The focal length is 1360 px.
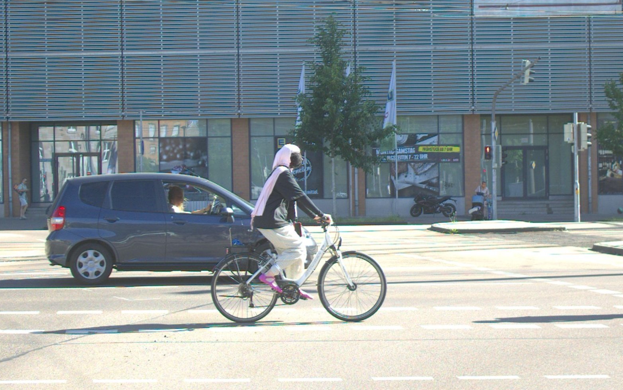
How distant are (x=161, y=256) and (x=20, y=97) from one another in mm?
46304

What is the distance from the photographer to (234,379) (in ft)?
34.2

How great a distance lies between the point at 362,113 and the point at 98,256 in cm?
3555

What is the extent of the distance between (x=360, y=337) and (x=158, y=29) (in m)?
51.2

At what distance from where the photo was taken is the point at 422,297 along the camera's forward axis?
16.5 metres

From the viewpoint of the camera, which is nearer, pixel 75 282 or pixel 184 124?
pixel 75 282

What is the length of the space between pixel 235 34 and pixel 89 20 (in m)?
6.82

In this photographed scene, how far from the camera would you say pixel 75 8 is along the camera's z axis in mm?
62808

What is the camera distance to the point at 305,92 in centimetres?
6252

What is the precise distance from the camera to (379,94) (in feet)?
205

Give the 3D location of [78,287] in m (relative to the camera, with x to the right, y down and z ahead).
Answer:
(-3.12, 1.23, 18.24)

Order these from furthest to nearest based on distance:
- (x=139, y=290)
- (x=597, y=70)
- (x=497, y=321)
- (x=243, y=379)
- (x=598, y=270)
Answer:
(x=597, y=70) → (x=598, y=270) → (x=139, y=290) → (x=497, y=321) → (x=243, y=379)

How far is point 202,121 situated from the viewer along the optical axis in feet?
208

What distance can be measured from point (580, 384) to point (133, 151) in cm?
5421

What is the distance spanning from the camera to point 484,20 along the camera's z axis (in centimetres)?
6225

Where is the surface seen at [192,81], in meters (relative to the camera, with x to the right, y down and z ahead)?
(-5.48, -5.19, 62.70)

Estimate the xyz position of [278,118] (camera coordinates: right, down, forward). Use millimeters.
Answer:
(-1550, -3528, 63226)

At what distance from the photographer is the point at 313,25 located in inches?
2460

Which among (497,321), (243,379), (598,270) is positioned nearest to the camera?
(243,379)

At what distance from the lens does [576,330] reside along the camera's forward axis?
13.5 metres

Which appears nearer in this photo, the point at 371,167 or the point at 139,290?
the point at 139,290

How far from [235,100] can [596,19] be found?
55.5 ft

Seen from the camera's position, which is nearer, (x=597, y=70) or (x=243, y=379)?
(x=243, y=379)
